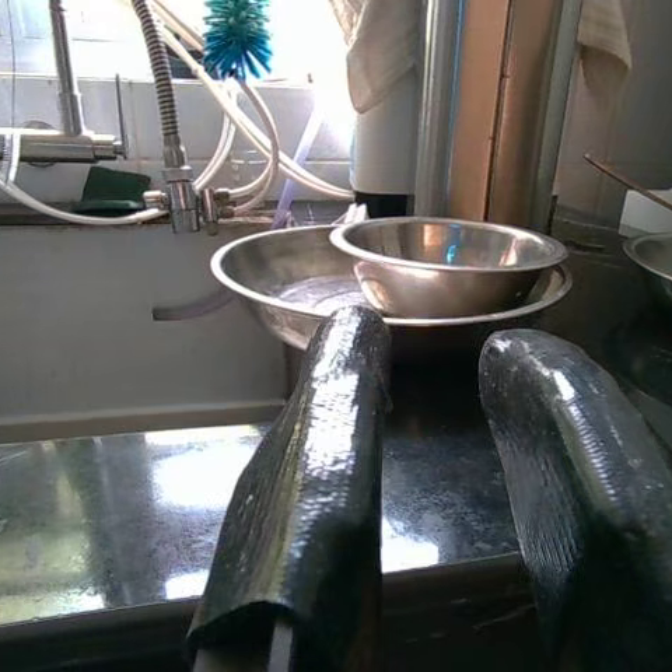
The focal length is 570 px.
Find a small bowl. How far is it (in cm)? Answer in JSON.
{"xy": [422, 266], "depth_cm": 27.1}
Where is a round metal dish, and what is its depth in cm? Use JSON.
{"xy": [291, 276], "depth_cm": 34.1}
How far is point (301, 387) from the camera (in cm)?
7.6
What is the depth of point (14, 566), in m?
0.14
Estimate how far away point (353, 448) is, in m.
0.06
